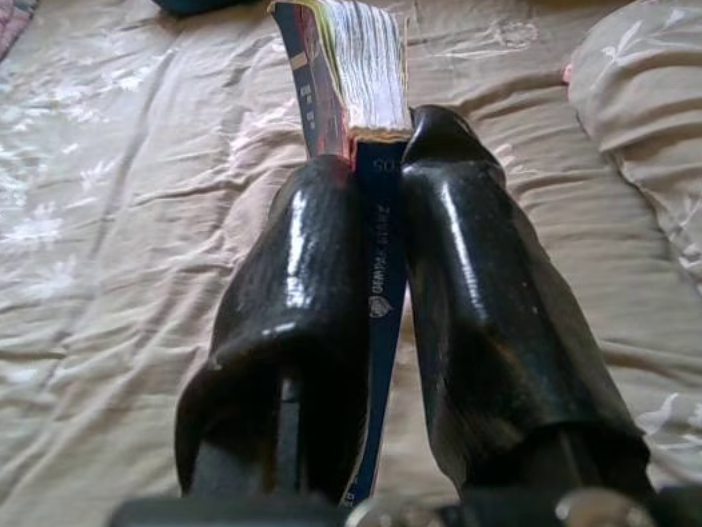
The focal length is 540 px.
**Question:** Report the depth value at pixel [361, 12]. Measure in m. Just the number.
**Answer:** 0.108

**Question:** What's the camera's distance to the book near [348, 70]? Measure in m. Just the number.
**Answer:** 0.095

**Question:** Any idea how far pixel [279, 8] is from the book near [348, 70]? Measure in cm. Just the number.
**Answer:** 6.7

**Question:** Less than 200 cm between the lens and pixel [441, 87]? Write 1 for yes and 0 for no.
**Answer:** 1

